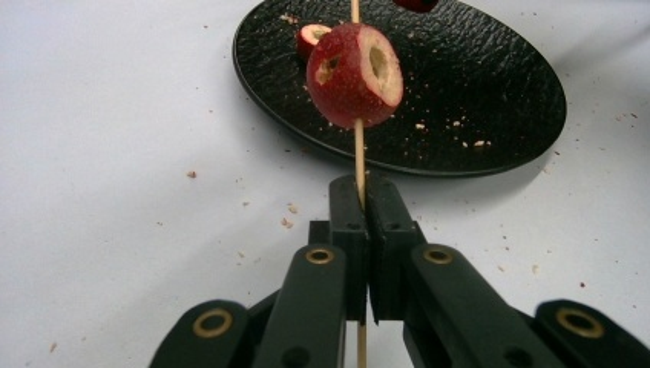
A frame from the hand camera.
width of the red cored fruit at (354, 83) in scene (inches):
1
